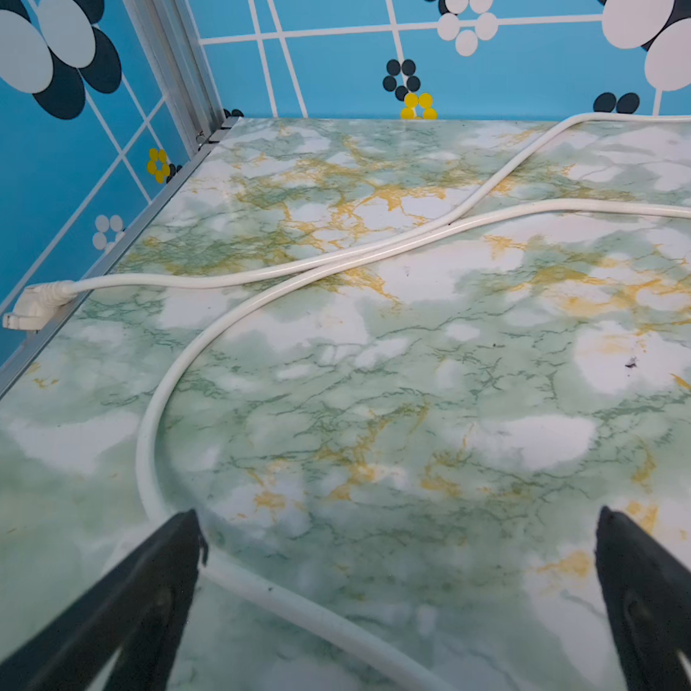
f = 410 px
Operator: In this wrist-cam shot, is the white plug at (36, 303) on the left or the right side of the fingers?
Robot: left
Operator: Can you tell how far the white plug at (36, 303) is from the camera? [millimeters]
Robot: 277
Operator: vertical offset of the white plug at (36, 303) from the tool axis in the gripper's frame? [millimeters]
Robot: down by 38
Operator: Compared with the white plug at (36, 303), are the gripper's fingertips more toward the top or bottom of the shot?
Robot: bottom
